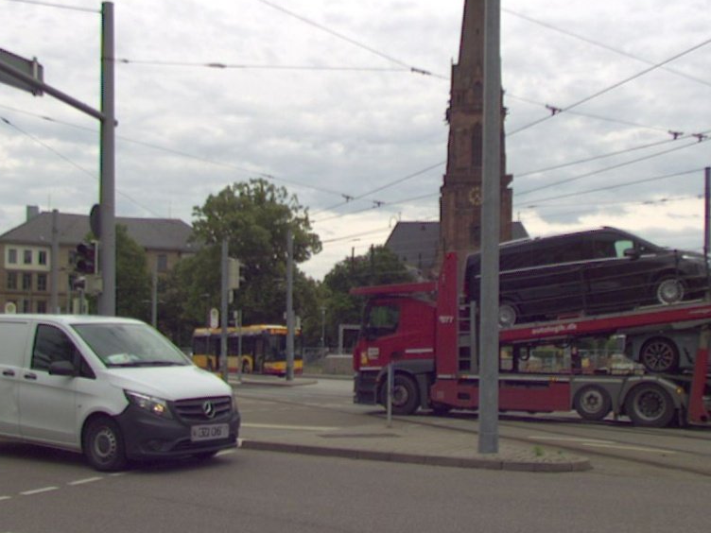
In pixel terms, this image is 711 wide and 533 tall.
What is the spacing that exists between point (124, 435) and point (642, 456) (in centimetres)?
690

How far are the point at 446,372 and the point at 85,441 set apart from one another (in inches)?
427

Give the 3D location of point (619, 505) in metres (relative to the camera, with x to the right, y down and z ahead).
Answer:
(2.45, 2.16, 8.71)

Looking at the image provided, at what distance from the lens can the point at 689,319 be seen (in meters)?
18.0

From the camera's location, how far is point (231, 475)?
427 inches

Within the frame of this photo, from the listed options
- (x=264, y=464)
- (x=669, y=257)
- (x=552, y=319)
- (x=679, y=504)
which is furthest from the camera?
(x=552, y=319)

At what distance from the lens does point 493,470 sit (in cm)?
1101

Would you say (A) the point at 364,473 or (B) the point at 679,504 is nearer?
(B) the point at 679,504

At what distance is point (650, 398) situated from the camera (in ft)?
60.2

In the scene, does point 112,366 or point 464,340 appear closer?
point 112,366

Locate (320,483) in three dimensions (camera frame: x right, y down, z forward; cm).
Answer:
(-38, 232, 1023)

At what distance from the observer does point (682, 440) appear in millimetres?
15733

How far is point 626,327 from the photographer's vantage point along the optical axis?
18629 millimetres

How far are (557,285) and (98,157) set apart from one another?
9.37 m

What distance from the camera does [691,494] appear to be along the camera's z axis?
30.0 feet

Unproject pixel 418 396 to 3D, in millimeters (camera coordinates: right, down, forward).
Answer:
(1377, 2794, 20707)

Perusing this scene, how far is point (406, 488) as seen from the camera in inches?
381

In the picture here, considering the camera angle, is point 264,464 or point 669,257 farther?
point 669,257

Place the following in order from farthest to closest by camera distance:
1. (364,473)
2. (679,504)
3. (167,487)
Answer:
(364,473) → (167,487) → (679,504)

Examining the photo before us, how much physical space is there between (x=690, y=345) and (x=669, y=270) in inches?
57.5

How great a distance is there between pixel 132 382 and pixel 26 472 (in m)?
1.61

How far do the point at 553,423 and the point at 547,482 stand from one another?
9.43 m

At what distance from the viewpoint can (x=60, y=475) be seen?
34.8ft
